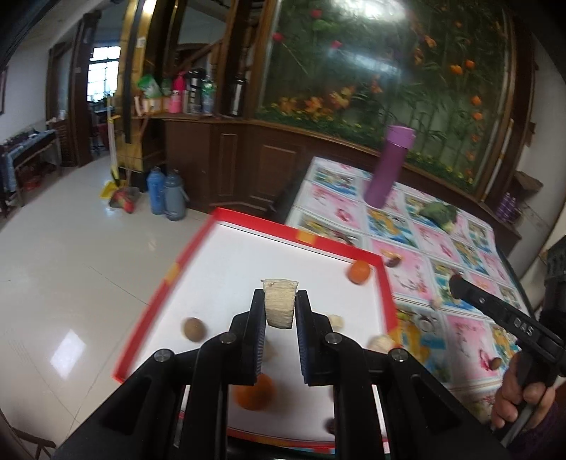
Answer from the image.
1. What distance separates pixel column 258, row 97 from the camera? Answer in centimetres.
126 centimeters from the camera.
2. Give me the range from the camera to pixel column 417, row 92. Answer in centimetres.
About 97 centimeters.
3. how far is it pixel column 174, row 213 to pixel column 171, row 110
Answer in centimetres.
It's about 83 centimeters.
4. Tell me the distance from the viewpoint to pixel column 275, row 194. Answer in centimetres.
Approximately 161 centimeters.
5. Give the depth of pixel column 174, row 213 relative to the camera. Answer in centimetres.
It's 151 centimeters away.
